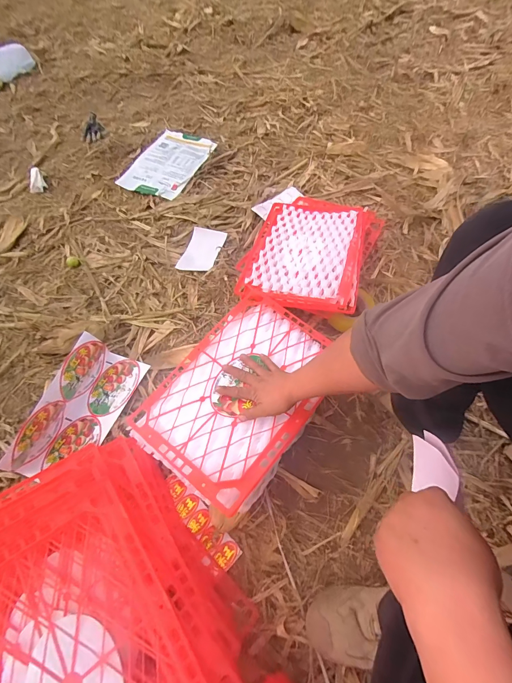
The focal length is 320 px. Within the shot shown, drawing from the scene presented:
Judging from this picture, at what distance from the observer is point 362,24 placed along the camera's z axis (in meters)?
1.621

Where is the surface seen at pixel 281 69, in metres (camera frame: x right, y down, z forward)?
(0.124, -1.305, 1.536)

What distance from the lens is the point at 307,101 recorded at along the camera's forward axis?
1.417 metres

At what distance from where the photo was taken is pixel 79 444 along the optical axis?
2.392ft

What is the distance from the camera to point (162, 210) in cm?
115.0

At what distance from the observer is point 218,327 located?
732 mm

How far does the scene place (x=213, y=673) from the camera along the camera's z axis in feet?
1.502

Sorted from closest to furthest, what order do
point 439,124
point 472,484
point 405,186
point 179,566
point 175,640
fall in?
point 175,640
point 179,566
point 472,484
point 405,186
point 439,124

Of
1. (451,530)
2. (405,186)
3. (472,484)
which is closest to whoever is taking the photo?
(451,530)

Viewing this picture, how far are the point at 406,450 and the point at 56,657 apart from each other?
2.306ft

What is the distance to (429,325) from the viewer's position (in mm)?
304

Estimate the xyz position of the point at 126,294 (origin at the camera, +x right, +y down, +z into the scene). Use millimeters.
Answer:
(-400, -145, 983)

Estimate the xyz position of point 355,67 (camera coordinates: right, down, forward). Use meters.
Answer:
(0.470, -1.295, 1.511)

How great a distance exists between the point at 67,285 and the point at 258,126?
1001 mm

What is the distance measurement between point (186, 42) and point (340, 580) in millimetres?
2359

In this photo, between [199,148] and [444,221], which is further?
[199,148]

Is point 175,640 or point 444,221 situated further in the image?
point 444,221

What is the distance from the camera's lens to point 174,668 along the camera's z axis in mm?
429

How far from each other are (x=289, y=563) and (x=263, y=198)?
3.500ft

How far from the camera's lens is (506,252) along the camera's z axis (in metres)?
0.243

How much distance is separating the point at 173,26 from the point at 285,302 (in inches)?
76.53

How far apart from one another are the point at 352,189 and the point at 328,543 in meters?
1.054

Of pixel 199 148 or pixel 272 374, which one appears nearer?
pixel 272 374
